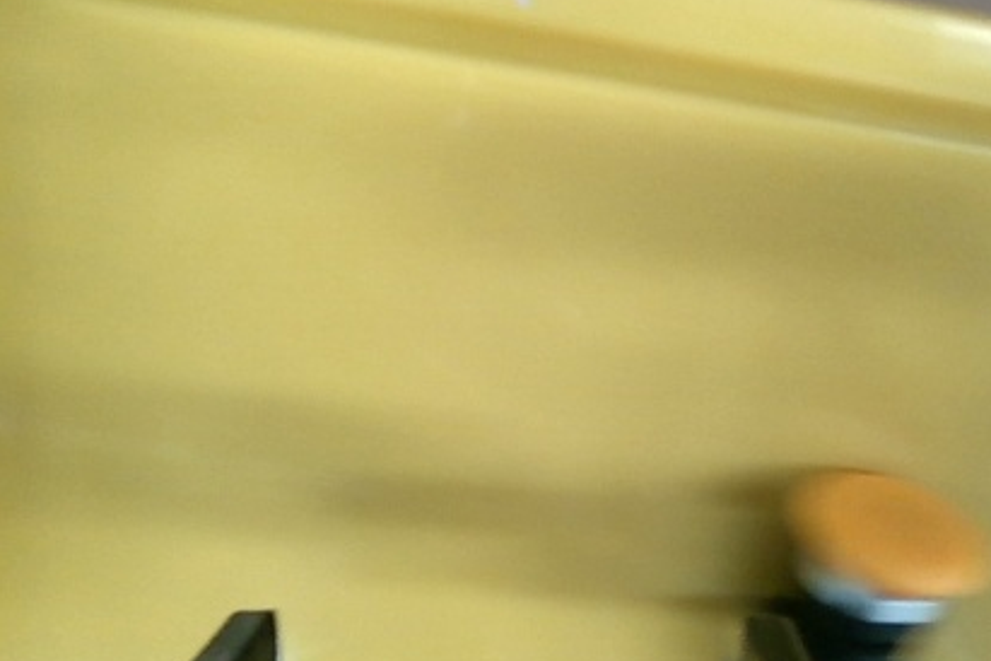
Pointing the fingers straight at the yellow plastic tray at (408, 283) calls for a shift of 2.5 centimeters left and 6.2 centimeters up.
Depth-wise, along the approach, the yellow plastic tray at (408, 283) lies in front of the fingers by 3.8 centimeters.
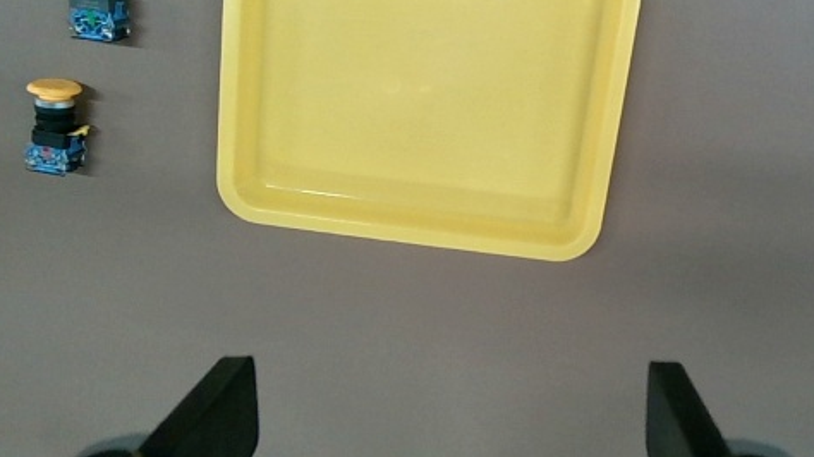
Pointing the fingers straight at the yellow plastic tray at (425, 79) calls for a shift of 5.3 centimeters left and 5.9 centimeters up.
Depth-wise, along the approach, the yellow plastic tray at (425, 79) lies in front of the fingers by 41.9 centimeters.
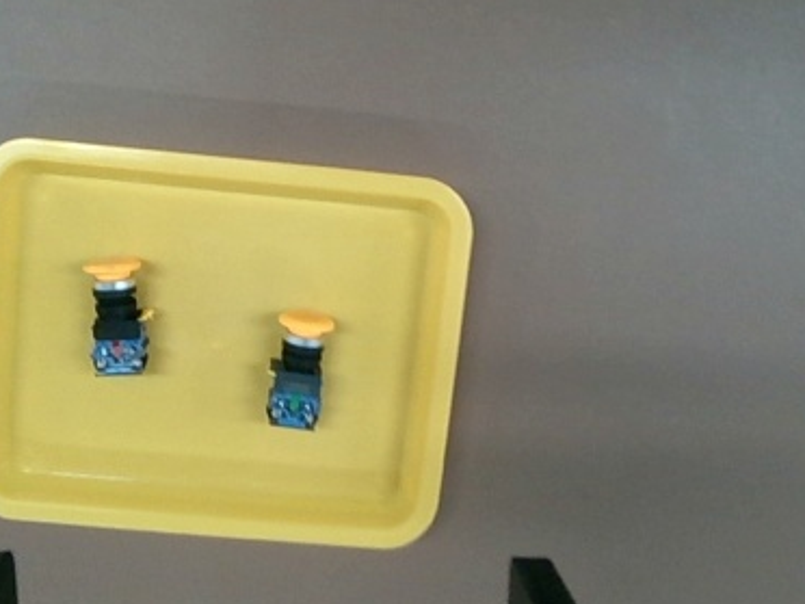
Depth-wise, along the approach, the yellow cap at (301, 323) lies in front of the fingers by 41.6 centimeters.
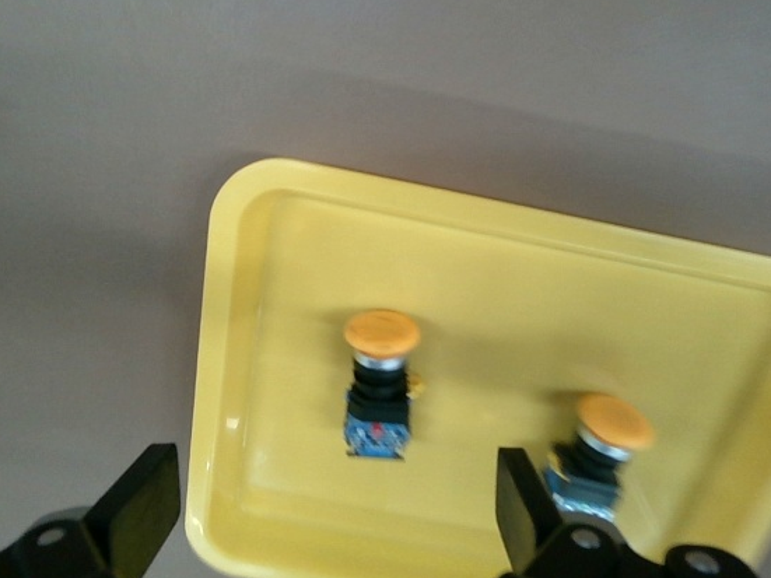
Depth-wise, along the approach, the yellow cap at (381, 335) lies in front of the fingers by 11.8 centimeters.
